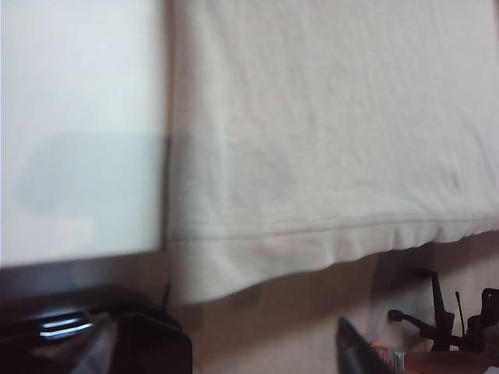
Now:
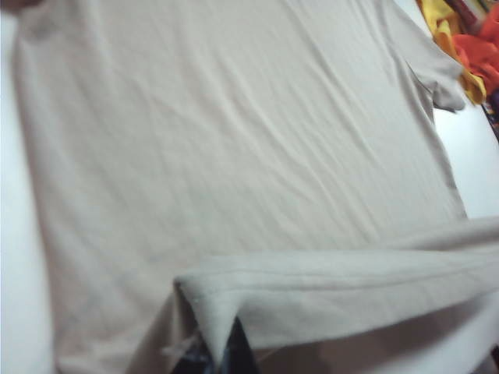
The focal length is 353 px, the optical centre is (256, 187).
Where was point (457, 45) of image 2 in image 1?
out of view
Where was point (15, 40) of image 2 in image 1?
out of view
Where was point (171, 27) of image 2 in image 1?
out of view
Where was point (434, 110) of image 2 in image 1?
out of view
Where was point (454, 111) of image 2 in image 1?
out of view
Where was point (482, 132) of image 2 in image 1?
out of view
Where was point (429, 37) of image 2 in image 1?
out of view
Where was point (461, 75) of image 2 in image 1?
out of view
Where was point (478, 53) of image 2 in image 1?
out of view
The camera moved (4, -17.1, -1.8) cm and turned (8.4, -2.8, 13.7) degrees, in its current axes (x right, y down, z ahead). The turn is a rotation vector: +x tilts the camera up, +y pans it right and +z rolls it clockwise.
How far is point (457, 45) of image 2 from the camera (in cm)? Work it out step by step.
Match in image 1: out of view, so can't triangulate
Depth by eye ≈ 69.0 cm
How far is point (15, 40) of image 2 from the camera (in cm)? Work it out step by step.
Match in image 1: out of view, so can't triangulate
Depth by eye ≈ 19.6 cm
